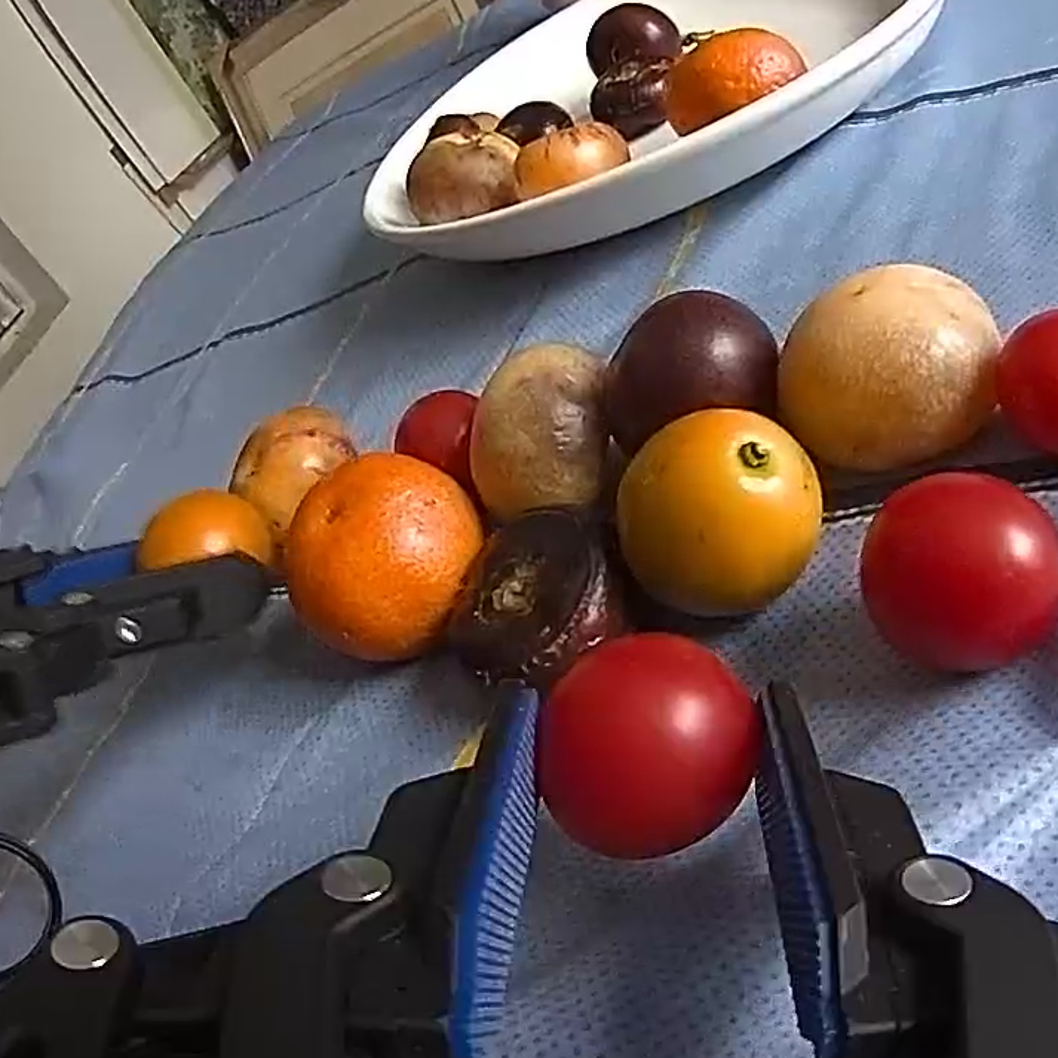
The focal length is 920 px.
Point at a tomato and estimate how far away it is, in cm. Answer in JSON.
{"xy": [647, 744], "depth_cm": 11.3}
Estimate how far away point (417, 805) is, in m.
0.093
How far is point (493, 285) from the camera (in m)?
0.319
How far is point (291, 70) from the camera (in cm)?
148.0
